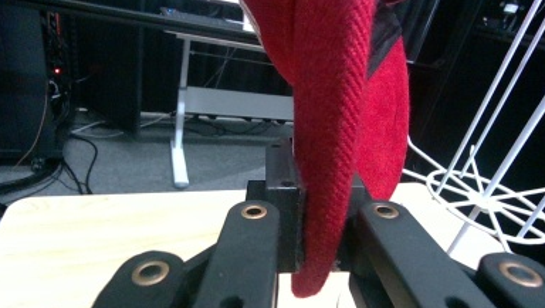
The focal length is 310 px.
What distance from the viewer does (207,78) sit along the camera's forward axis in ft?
5.660

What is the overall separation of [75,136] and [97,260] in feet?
4.977

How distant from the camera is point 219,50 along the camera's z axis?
165.6 cm

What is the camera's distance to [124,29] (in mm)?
1356

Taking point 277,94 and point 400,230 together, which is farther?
point 277,94

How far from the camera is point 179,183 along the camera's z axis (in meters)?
1.410

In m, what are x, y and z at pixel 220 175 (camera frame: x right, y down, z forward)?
(-0.267, 0.110, 1.596)

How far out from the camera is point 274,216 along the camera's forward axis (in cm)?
7.2

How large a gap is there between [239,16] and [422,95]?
0.955 m

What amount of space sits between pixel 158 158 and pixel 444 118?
141.8 cm

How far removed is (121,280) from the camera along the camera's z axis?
0.055 metres

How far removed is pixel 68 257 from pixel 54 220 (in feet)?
0.236

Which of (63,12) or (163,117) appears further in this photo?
(163,117)

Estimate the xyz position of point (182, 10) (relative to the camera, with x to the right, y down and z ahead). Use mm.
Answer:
(-420, -669, 1430)

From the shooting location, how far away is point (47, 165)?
1.343m

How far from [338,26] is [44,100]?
1.448 metres

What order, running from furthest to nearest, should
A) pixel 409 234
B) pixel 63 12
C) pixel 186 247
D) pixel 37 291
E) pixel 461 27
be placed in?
pixel 461 27 > pixel 63 12 > pixel 186 247 > pixel 37 291 > pixel 409 234

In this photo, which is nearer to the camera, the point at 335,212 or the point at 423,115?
the point at 335,212

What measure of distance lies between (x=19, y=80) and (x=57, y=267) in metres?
1.124

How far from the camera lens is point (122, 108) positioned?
156.5cm

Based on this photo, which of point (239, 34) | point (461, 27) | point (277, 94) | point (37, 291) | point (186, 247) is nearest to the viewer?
point (37, 291)

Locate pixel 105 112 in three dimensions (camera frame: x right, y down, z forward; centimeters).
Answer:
(-91.4, -22.6, 168.2)

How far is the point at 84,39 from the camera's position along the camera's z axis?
158.2 centimetres
